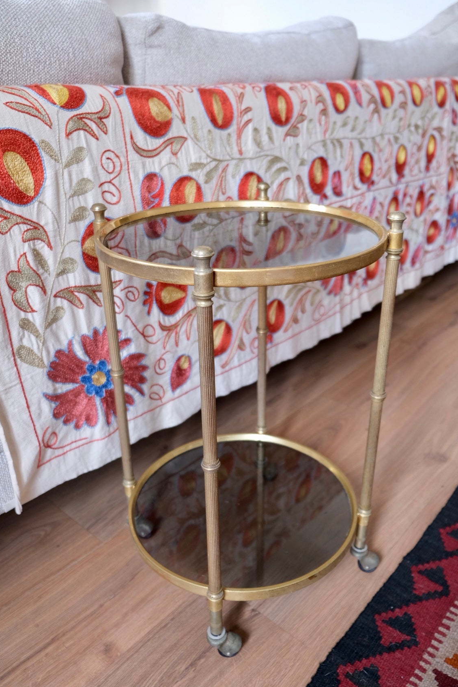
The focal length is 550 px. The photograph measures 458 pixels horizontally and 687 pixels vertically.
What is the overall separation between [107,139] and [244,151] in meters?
0.28

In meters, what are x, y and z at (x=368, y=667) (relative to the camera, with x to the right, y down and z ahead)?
(0.16, 0.38, 0.64)

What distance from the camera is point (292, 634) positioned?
69cm

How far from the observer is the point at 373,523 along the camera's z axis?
0.86 metres

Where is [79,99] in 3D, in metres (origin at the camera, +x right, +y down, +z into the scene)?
(-0.20, -0.32, 0.72)

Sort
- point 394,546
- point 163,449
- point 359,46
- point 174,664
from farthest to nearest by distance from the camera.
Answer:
point 359,46, point 163,449, point 394,546, point 174,664

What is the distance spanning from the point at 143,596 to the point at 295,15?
100 inches

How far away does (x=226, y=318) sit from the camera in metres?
1.00

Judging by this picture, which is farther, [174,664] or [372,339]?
[372,339]

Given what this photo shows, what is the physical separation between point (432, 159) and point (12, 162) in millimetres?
1254

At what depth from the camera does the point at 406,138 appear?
1397 mm

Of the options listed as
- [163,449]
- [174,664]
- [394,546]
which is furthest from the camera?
[163,449]

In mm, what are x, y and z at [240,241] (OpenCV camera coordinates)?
(15, -130, 691)

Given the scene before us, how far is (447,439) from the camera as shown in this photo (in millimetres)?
1043

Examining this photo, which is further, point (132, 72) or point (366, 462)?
point (132, 72)

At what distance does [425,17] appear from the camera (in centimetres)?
219

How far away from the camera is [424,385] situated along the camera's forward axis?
4.04ft

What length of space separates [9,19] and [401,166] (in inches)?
39.6

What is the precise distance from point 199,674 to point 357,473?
0.44 metres

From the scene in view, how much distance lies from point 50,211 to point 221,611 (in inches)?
21.8

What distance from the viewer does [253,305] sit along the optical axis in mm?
1058

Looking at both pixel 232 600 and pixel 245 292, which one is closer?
pixel 232 600

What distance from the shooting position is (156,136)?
32.0 inches
